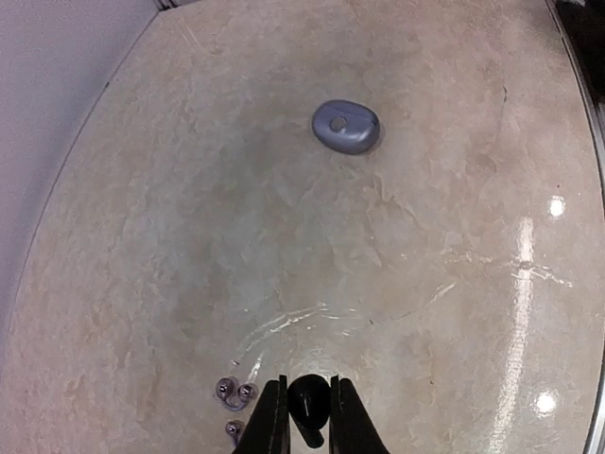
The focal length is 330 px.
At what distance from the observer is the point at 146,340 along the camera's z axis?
0.286 meters

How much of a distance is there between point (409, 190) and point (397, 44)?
0.193 meters

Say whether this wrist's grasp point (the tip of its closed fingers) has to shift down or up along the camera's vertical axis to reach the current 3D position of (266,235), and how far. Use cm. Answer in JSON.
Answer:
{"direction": "up", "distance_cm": 4.3}

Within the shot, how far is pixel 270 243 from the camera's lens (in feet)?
0.943

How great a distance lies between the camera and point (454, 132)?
278mm

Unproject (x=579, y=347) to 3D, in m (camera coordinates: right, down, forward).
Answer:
(0.215, 0.093, 0.185)

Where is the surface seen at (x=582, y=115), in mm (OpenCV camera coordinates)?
(288, -115, 246)

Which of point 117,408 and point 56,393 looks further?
point 56,393

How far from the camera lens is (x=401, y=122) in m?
0.297

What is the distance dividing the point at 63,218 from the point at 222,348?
0.320 m

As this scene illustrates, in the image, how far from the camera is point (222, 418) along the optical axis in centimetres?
24.2

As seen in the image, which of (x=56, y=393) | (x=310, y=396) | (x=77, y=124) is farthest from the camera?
(x=77, y=124)

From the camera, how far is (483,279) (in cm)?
22.9

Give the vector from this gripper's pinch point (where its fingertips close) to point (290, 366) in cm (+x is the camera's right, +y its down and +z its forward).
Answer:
(-1.1, 5.7, 15.1)

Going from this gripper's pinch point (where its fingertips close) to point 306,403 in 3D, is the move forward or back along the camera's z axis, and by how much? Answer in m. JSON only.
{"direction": "back", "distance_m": 0.017}

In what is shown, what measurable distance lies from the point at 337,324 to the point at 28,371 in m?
0.427

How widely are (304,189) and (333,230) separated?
0.048 m

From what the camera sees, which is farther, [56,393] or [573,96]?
[56,393]

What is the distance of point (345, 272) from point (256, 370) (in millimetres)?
107

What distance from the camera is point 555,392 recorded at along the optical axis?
18.0 cm

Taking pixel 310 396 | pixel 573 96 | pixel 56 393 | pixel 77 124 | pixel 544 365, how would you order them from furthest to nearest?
pixel 77 124 → pixel 56 393 → pixel 573 96 → pixel 544 365 → pixel 310 396

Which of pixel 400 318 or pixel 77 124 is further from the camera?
pixel 77 124

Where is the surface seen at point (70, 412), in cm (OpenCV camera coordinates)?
(-27.1, 21.5, 28.0)

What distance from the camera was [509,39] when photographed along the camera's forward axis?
302mm

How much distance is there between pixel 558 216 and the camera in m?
0.225

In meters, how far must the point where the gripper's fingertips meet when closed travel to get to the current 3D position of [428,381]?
0.162

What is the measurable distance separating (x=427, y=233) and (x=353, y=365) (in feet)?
0.387
